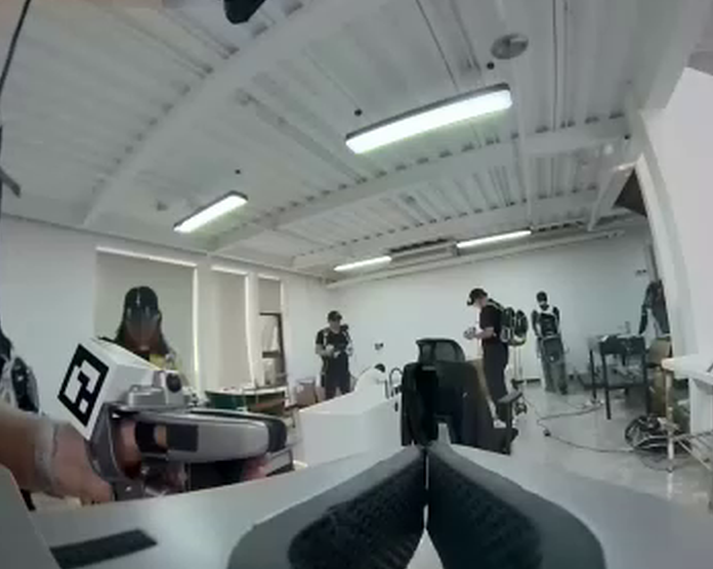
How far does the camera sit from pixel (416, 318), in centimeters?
About 477.6 cm
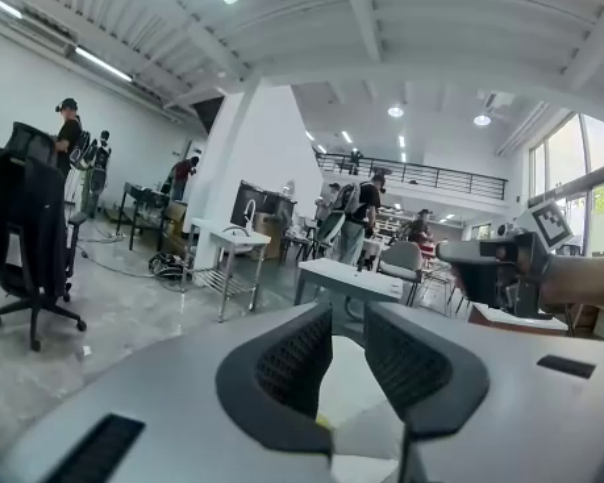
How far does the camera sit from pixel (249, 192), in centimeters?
About 301.8 cm
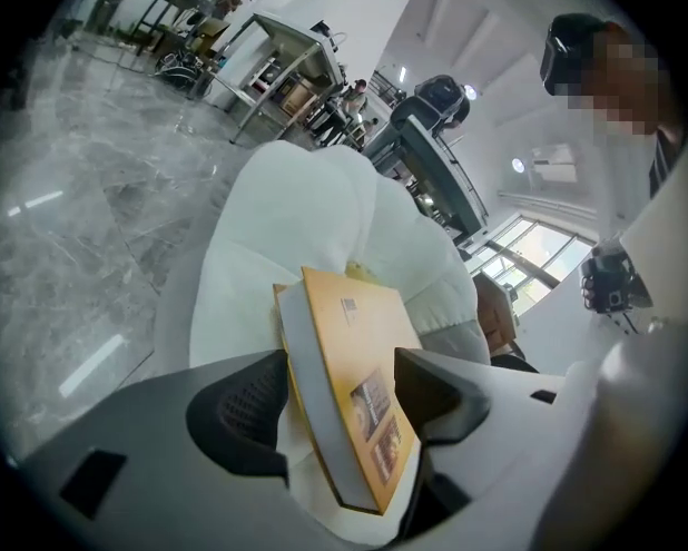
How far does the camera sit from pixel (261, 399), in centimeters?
About 6.7 cm
